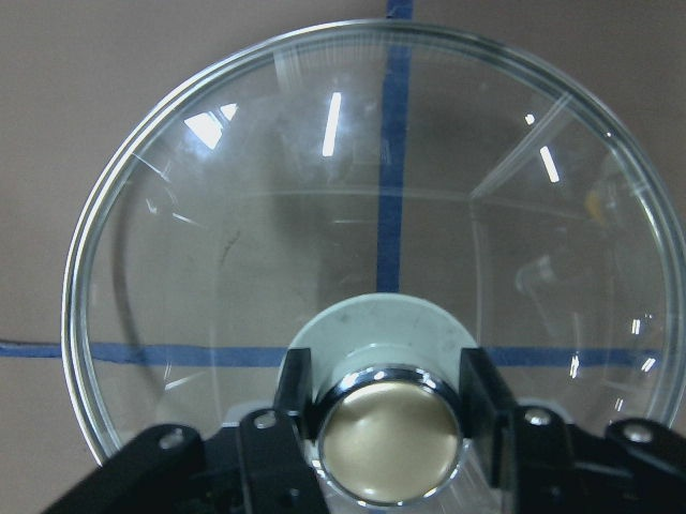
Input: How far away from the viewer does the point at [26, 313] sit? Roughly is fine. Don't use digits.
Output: Two hundred nineteen millimetres.
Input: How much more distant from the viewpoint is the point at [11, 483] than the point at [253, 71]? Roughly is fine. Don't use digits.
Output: Fifty-two millimetres.
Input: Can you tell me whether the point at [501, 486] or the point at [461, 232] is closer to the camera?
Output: The point at [501, 486].
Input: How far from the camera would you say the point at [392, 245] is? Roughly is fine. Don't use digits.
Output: Two hundred twelve millimetres.
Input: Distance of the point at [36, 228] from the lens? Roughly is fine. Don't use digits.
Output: Two hundred ten millimetres.
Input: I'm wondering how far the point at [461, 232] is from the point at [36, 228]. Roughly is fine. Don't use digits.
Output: One hundred seventy-eight millimetres.
